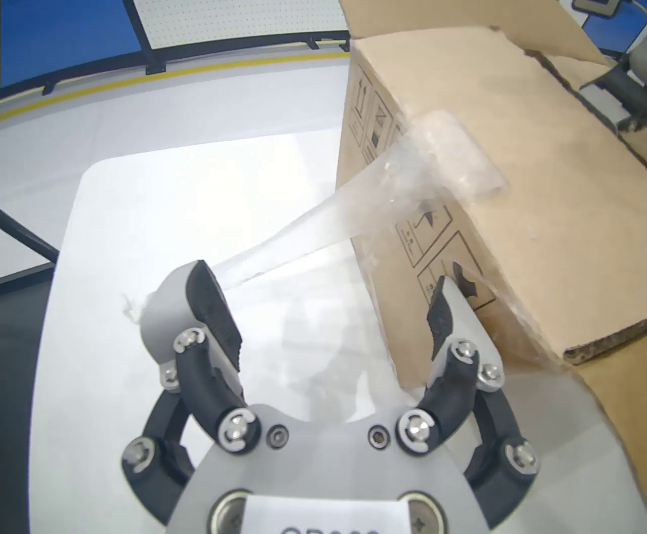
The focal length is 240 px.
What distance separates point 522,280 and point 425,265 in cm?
5.4

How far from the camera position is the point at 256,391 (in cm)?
20.2

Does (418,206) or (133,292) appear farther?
(133,292)

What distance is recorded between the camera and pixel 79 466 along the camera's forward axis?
0.17 metres

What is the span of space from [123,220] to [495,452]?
1.225 ft

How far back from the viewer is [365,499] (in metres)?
0.05

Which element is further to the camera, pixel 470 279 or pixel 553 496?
pixel 553 496

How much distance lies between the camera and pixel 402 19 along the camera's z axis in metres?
0.18

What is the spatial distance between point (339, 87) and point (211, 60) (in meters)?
0.95

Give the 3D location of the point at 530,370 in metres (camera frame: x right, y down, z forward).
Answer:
(0.080, 0.041, 0.091)

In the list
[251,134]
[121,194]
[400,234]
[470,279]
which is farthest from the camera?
[251,134]

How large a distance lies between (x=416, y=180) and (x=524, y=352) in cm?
8.5

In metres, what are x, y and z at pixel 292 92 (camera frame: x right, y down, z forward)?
(-0.229, -1.093, 1.478)

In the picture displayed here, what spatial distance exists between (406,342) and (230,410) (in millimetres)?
148

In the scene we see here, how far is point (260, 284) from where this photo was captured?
9.77 inches

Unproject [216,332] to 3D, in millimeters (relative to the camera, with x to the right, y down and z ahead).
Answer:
(-43, 25, 91)

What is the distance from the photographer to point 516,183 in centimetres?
10.9

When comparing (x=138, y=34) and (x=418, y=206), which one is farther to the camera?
(x=138, y=34)

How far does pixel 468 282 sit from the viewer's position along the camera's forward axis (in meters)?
0.11

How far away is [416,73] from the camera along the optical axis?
0.15 meters

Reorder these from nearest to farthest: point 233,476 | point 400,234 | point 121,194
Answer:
1. point 233,476
2. point 400,234
3. point 121,194

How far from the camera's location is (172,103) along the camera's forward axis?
1.35 m

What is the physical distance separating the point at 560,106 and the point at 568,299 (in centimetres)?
14.1
